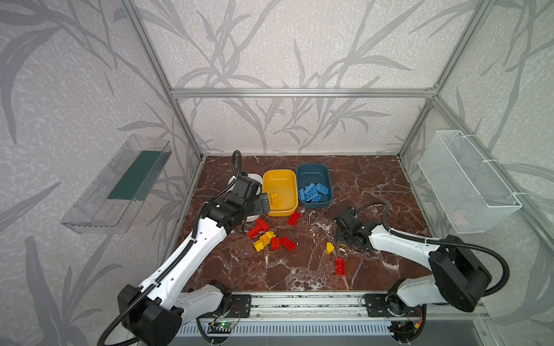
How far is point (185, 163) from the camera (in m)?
1.14
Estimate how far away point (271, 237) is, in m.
0.89
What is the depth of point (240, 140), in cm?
120.5
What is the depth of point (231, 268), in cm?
83.7
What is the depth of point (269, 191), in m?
1.05
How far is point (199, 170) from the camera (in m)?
1.19
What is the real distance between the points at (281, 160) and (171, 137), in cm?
55.9
